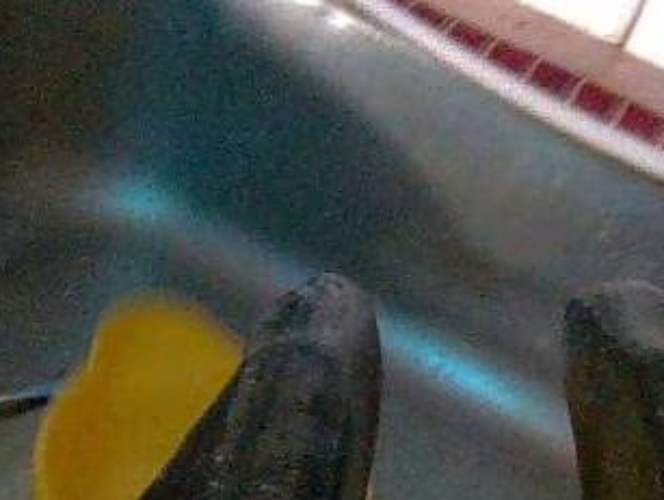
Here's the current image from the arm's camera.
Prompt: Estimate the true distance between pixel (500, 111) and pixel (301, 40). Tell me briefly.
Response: Just about 9 centimetres.

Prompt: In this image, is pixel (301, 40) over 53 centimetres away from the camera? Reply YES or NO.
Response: NO

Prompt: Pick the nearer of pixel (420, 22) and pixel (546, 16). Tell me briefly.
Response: The nearer one is pixel (420, 22).

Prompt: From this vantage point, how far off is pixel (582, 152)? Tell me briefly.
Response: I'd say 33 centimetres.

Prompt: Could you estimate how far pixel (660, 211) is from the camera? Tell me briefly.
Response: I'd estimate 32 centimetres.

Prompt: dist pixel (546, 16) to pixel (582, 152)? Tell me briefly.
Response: 11 centimetres or so.

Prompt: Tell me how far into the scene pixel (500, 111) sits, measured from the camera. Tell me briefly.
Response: I'd estimate 34 centimetres.

